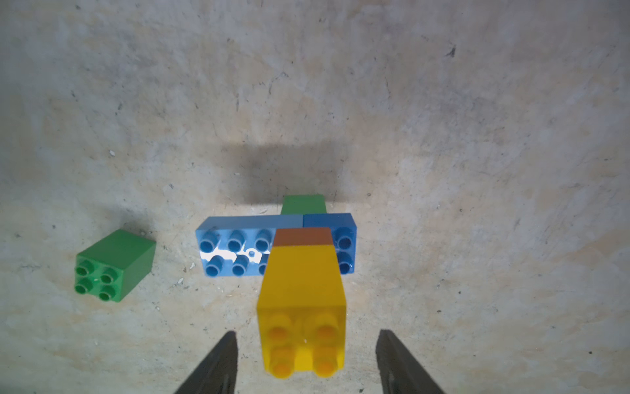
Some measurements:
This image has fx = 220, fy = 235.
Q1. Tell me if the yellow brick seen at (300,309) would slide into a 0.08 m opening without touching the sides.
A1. Yes.

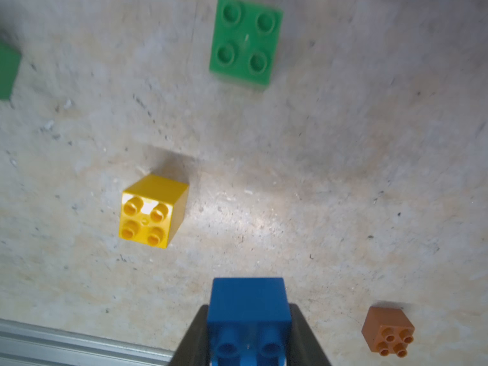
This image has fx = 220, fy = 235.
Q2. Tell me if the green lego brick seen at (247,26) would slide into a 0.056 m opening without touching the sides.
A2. Yes.

